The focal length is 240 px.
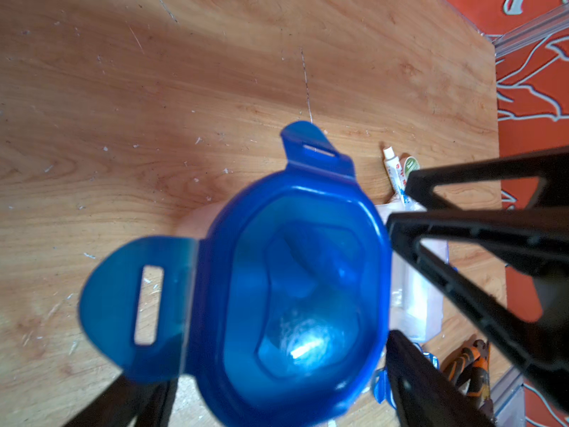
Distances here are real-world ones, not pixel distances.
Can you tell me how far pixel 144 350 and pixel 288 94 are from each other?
0.24m

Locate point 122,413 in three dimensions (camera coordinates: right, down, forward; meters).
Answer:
(-0.043, 0.050, 0.066)

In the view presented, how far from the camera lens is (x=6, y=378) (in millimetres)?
145

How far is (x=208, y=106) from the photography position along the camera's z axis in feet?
0.68

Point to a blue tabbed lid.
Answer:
[293,289]

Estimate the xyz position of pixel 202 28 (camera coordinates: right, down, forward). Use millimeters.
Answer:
(-71, -150, 205)

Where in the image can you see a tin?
(409,164)

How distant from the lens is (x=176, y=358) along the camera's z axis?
0.07 metres

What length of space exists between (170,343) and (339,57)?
32.3cm

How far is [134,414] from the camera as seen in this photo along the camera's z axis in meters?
0.07

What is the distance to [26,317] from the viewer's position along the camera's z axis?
0.15 m

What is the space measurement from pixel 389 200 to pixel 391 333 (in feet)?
0.88

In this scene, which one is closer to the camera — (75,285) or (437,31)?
(75,285)

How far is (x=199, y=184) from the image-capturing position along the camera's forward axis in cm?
20.2

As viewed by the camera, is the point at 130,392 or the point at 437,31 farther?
the point at 437,31

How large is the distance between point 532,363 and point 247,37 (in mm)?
283

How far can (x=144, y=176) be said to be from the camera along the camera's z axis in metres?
0.18

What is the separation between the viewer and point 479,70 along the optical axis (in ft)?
1.64
